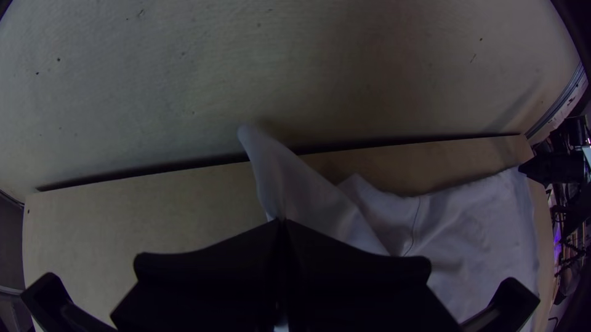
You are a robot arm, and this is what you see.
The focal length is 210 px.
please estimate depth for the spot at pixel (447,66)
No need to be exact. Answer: The spot at pixel (447,66) sits about 13 centimetres away.
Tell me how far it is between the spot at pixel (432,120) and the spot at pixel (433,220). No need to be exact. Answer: ~12 centimetres
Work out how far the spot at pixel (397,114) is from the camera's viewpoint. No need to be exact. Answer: I'd estimate 19 centimetres.
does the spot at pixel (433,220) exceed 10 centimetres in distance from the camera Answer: Yes
